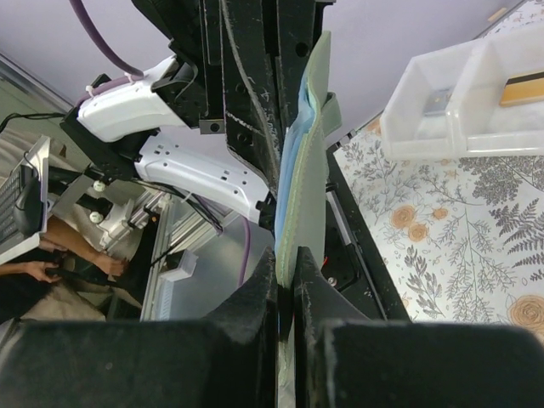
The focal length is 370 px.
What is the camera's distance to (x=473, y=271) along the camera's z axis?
412mm

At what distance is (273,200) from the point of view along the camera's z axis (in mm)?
520

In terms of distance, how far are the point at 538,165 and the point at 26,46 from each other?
826mm

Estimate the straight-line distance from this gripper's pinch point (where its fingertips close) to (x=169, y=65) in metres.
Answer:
0.29

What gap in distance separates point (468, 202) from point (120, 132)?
0.46m

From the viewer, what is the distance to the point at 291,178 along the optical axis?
12.5 centimetres

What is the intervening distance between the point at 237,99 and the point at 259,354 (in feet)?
0.64

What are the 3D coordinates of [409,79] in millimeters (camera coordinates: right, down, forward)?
(224, -203, 590)

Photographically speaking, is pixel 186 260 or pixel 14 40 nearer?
pixel 14 40

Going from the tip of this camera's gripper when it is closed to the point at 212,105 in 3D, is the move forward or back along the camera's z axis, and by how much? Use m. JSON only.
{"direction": "forward", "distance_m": 0.094}

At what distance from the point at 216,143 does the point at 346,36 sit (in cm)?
34.5

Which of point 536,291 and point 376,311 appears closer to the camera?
point 536,291

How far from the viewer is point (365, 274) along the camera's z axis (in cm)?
51.9

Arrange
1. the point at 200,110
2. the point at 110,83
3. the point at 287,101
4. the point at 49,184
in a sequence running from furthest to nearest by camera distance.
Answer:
the point at 49,184, the point at 110,83, the point at 200,110, the point at 287,101

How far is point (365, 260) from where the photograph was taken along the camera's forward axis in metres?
0.54

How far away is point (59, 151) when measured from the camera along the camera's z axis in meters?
0.73

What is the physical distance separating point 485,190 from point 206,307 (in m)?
0.55

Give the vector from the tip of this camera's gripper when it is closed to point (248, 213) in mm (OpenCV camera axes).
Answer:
(-39, -6, 380)

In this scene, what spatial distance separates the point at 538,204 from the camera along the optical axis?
402mm

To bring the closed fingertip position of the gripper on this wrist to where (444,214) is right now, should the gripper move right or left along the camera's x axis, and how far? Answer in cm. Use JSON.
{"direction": "right", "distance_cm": 22.6}

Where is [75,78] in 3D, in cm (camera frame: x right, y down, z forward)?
(-37.0, -23.6, 70.8)

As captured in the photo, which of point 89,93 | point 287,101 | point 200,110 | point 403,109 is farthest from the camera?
point 403,109

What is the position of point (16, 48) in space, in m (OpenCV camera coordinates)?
(-0.450, -0.275, 0.667)

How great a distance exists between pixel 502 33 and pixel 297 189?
0.53 metres

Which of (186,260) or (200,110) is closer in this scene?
(200,110)

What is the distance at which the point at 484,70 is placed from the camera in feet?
1.63

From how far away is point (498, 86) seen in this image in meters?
0.52
